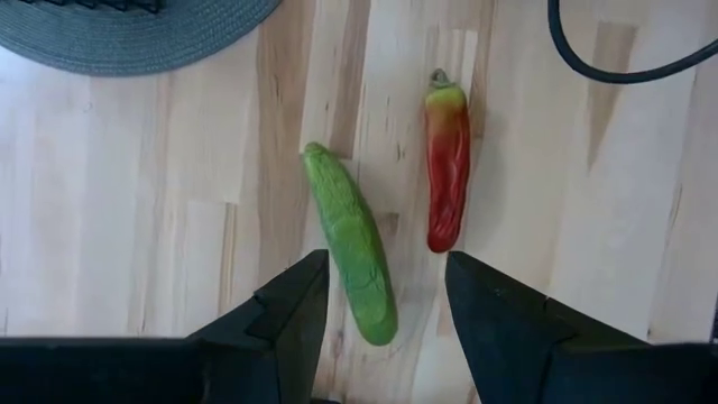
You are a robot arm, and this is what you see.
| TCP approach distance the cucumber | 147 mm. |
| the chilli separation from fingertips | 172 mm. |
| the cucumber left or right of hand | Left. |
